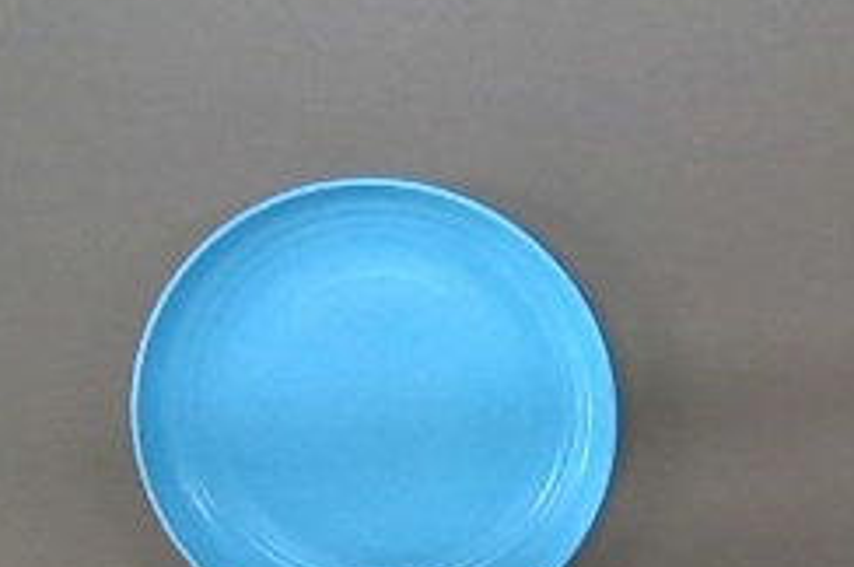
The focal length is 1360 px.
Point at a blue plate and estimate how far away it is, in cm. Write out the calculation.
Pixel: (372, 369)
Edges: (134, 414), (614, 414)
Size in pixels = 614 - 134 = 480 px
Real size: about 19.6 cm
Depth = focal length * real size / size in pixels = 1360 * 19.6 / 480 = 55.5 cm
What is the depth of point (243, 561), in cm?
57.6
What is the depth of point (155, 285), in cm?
56.7
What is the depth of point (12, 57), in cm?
54.9
